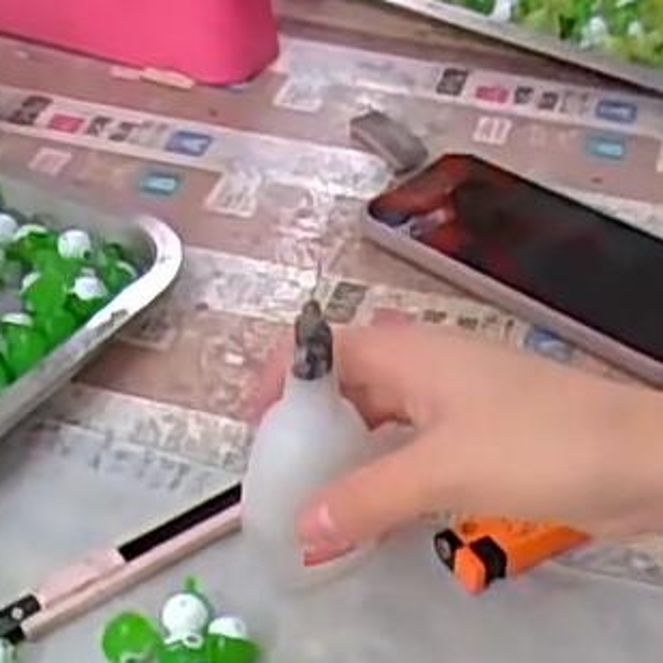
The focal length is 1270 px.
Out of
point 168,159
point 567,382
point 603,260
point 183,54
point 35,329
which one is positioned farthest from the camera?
point 183,54

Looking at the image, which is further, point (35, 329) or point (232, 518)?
point (35, 329)

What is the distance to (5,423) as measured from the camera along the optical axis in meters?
0.45

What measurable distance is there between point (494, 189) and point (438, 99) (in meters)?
0.11

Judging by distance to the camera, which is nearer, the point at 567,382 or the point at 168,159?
the point at 567,382

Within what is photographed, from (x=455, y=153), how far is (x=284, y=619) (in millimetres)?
287

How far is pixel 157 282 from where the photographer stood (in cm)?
51.0

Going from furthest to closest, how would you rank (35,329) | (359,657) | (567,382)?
(35,329) > (359,657) > (567,382)

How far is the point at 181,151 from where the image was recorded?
0.62m

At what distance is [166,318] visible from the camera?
0.52 metres

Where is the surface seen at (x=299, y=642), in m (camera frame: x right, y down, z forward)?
(-0.010, 0.096, 0.389)

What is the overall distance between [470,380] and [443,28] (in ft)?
1.29

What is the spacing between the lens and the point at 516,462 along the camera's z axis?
342 mm

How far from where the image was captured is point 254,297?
53.2cm

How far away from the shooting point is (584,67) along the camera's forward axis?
0.67 metres

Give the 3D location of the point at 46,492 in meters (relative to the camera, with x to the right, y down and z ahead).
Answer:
(-0.099, 0.056, 0.438)

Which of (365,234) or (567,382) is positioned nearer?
(567,382)

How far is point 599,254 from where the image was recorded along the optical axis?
0.52 metres

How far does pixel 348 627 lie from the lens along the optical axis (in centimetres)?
39.5

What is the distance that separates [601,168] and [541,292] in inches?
5.01

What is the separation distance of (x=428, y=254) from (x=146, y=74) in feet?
0.72

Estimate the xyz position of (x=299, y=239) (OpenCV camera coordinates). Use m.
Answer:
(-0.014, -0.041, 0.566)
